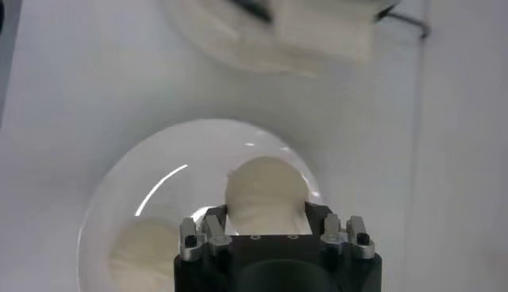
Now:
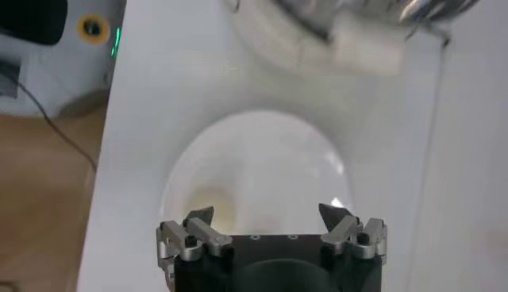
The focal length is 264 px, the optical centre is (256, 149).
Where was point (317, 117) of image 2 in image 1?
[281, 123]
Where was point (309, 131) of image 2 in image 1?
[269, 140]
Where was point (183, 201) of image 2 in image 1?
[108, 237]
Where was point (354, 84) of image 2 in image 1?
[323, 83]
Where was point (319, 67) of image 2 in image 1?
[265, 57]
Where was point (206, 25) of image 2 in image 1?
[134, 13]
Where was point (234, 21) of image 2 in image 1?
[170, 8]
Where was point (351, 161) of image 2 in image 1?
[323, 173]
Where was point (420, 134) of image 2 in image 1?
[401, 138]
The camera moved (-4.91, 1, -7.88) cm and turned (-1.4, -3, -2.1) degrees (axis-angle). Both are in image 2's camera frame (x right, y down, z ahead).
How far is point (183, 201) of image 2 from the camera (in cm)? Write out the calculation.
Same point in image 1: (108, 237)
Lens distortion: small
Without the rotation = (108, 237) rotated by (1.4, 3, 2.1) degrees = (124, 223)
Parallax in x = 124 - 183 = -59 px
Pixels from centre = 124 - 256 = -132 px
Depth = (focal length * move right - pixels from centre * move ahead) / parallax = (264 * (-4.91) - (-132) * (-7.88)) / (-59) = (-1296.24 - 1040.16) / (-59) = -2336.4 / (-59) = 39.6 cm
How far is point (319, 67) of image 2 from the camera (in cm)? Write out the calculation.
Same point in image 1: (265, 57)
Lens distortion: small
Without the rotation = (265, 57) rotated by (1.4, 3, 2.1) degrees = (283, 50)
Parallax in x = 283 - 319 = -36 px
Pixels from centre = 283 - 256 = 27 px
Depth = (focal length * move right - pixels from centre * move ahead) / parallax = (264 * (-4.91) - 27 * (-7.88)) / (-36) = (-1296.24 - (-212.76)) / (-36) = -1083.48 / (-36) = 30.1 cm
